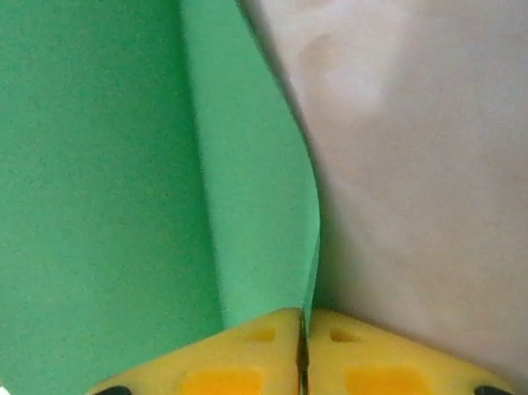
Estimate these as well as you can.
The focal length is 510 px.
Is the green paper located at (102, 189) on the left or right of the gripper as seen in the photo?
left

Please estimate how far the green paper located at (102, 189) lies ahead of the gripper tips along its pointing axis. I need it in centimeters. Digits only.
1.8

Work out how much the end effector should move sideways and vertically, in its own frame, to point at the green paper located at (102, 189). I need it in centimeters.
4.0 left, 2.0 up

